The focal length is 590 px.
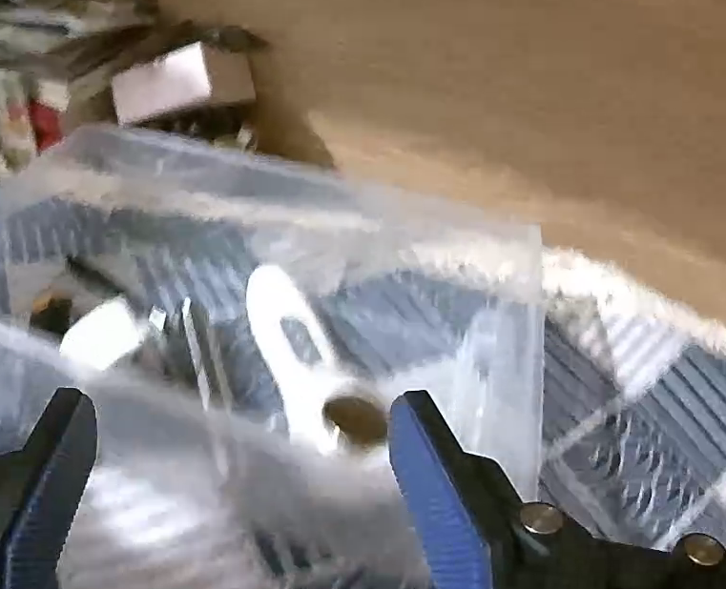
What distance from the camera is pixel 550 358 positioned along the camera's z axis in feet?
1.042

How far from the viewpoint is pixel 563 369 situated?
0.313 metres

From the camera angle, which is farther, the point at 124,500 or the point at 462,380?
the point at 462,380

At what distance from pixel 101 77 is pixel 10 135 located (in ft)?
0.260

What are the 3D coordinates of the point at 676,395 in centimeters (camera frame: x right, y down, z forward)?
(18.0, 5.7, 29.7)

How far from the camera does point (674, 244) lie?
367 mm

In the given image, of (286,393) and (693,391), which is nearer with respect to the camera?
(286,393)

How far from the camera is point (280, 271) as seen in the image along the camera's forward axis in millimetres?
314

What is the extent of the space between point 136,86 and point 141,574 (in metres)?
0.283

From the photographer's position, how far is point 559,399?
296mm

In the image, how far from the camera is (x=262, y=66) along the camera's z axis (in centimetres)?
38.2

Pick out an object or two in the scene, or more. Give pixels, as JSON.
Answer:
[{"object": "clear plastic box", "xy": [504, 295]}]

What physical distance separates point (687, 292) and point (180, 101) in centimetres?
36.5

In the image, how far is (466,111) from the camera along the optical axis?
364 millimetres

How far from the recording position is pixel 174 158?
30.5 cm

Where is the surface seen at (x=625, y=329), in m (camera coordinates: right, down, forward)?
(0.157, 0.022, 0.326)

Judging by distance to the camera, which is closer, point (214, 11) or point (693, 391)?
point (693, 391)

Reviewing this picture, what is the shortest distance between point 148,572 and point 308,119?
1.015ft
